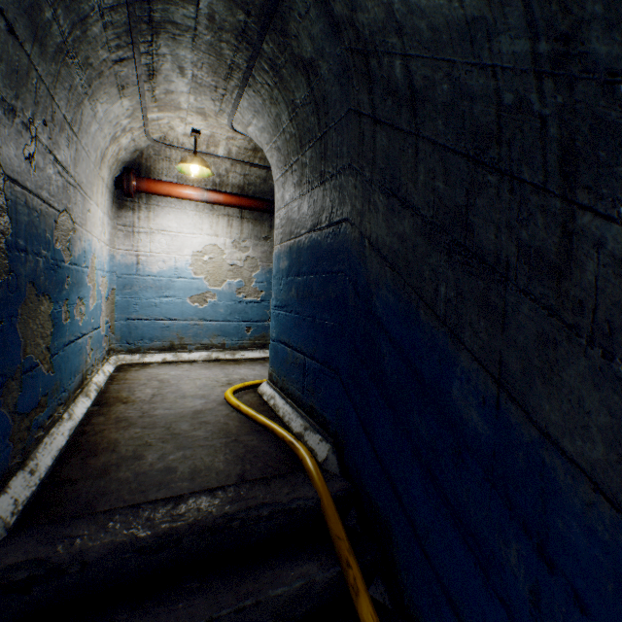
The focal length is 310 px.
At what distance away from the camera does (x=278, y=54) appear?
230 centimetres

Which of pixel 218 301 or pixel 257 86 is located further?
pixel 218 301

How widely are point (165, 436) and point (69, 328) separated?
3.76 ft

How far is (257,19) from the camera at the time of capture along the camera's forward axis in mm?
2156

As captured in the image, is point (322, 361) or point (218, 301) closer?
point (322, 361)

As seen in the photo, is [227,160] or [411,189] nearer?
[411,189]

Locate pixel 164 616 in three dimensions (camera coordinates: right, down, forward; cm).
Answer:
(-56, 118, 120)

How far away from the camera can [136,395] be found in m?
3.18

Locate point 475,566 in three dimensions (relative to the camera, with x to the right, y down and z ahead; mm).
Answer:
(582, 902, 1100)

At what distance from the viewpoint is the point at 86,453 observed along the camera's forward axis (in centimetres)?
204

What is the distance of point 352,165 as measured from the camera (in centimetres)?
191

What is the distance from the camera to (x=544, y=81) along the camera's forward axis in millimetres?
847

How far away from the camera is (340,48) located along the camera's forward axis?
1857 mm

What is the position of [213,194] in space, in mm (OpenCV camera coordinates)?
(-1406, -1672, 4477)

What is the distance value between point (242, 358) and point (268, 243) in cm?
193

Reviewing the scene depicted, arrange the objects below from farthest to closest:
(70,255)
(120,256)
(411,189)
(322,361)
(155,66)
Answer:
1. (120,256)
2. (155,66)
3. (70,255)
4. (322,361)
5. (411,189)

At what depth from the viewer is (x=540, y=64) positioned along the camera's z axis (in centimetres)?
84

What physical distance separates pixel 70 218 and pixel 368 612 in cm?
310

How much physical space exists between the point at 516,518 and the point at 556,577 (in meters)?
0.15

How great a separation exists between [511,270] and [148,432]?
256 centimetres

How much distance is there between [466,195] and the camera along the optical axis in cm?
116

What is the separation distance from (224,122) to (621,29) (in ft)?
11.8

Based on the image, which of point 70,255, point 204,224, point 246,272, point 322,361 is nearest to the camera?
point 322,361
